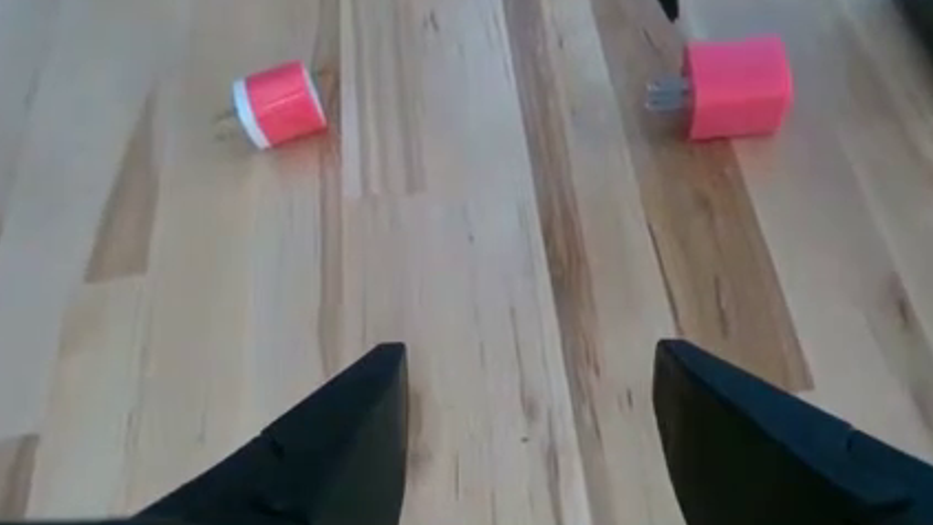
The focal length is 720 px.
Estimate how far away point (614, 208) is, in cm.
30.8
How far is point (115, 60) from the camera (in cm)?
40.2
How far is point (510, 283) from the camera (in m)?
0.298
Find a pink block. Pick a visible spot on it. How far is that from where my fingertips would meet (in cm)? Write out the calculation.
Where the fingertips would meet: pixel (548, 371), depth ≈ 10.9 cm
Pink block: pixel (735, 69), depth ≈ 29.2 cm
Forward = object depth − fingertip depth = 29.2 − 10.9 = 18.3 cm
Right of the fingertips ≈ 9.4 cm
Down from the fingertips ≈ -9.2 cm
Straight-line distance = √(forward² + right² + down²) = √(18.3² + 9.4² + (-9.2)²) = 22.5 cm
